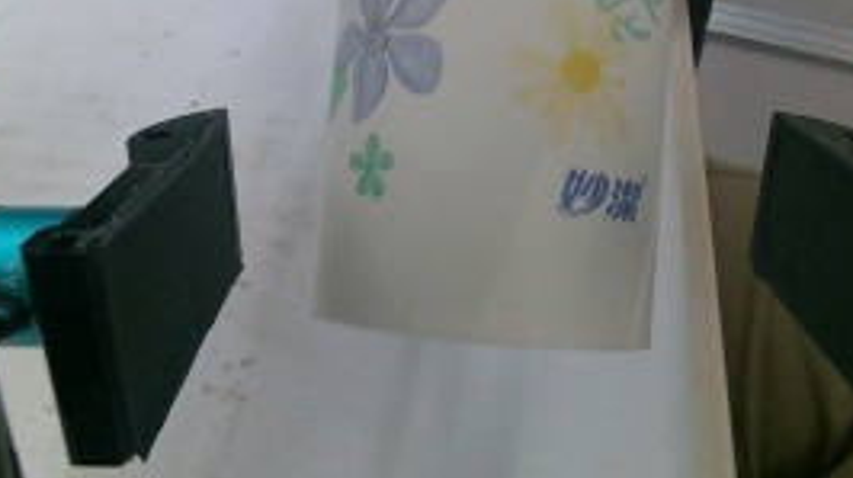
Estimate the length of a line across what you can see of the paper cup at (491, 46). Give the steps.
Actual size ≈ 4.8 cm
Edges: (340, 37), (663, 58)
Apparent size = √((663 - 340)² + (58 - 37)²) = 324 px
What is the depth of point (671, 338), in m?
0.236
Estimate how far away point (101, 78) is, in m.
0.290
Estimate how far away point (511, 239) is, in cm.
9.0
